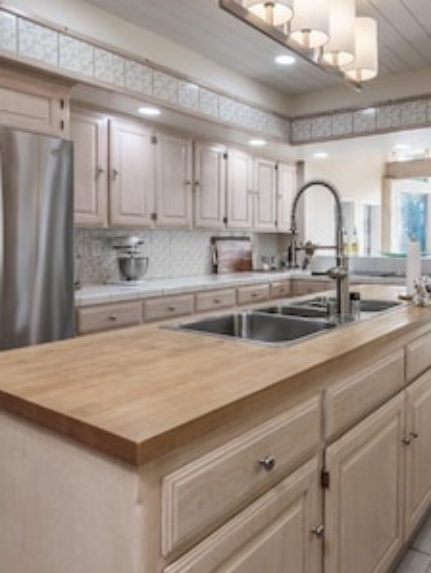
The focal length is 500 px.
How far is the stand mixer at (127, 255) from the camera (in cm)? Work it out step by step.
Edges: (129, 235), (129, 281)
True size ≈ 34.6 cm
Size in pixels = 281 - 235 = 46 px
Depth = focal length * true size / size in pixels = 500 * 34.6 / 46 = 376.1 cm
